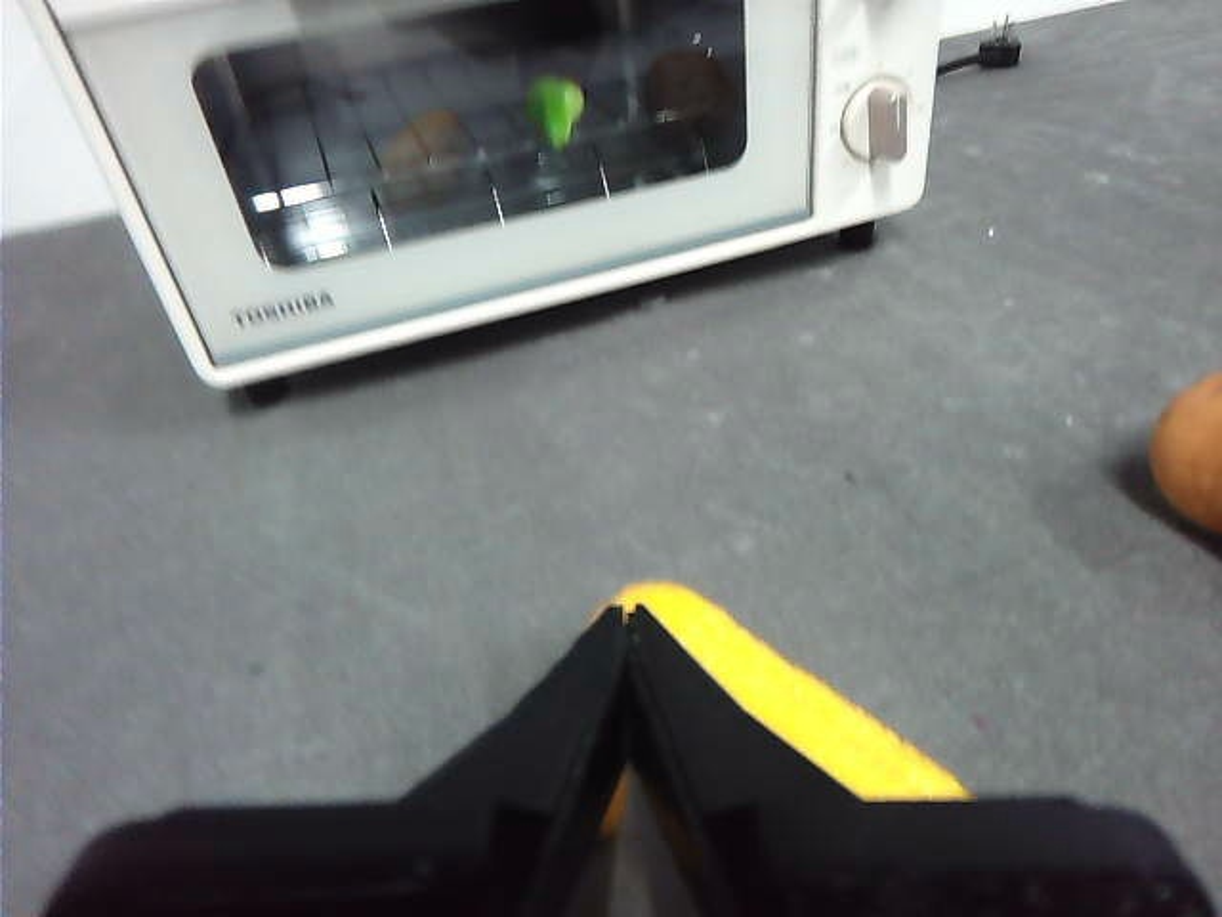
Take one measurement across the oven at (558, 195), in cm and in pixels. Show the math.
Real size ≈ 36.7 cm
Edges: (113, 195), (921, 195)
Size in pixels = 921 - 113 = 808 px
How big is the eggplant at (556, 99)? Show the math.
Real size ≈ 2.4 cm
Edges: (542, 132), (566, 79)
Size in pixels = sqrt((566 - 542)^2 + (132 - 79)^2) = 58 px
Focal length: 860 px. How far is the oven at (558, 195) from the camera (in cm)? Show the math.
Distance = focal length * real size / size in pixels = 860 * 36.7 / 808 = 39.1 cm
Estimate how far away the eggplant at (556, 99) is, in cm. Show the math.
Distance = focal length * real size / size in pixels = 860 * 2.4 / 58 = 35.6 cm
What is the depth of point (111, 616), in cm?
31.3
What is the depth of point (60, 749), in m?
0.27
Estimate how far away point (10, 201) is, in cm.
66.0
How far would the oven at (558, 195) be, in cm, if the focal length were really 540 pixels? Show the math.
Distance = focal length * real size / size in pixels = 540 * 36.7 / 808 = 24.5 cm
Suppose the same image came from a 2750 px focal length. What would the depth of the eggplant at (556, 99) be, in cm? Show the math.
Distance = focal length * real size / size in pixels = 2750 * 2.4 / 58 = 113.8 cm
